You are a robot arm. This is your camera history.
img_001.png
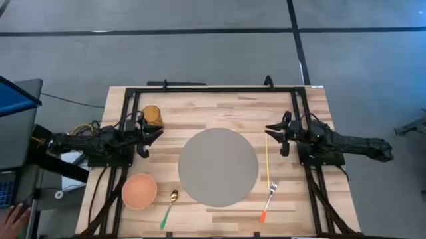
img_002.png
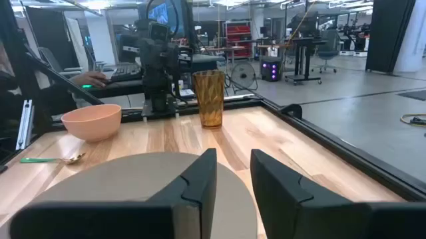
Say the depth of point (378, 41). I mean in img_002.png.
Roughly 4.97 meters.

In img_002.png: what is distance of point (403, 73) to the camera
Roughly 5.17 meters.

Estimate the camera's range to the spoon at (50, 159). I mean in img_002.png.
Roughly 0.50 meters.

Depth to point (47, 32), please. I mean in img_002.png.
Roughly 3.13 meters.

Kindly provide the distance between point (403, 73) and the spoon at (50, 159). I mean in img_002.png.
Roughly 6.94 meters.

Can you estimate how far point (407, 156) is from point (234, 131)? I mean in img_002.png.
Roughly 2.18 meters.

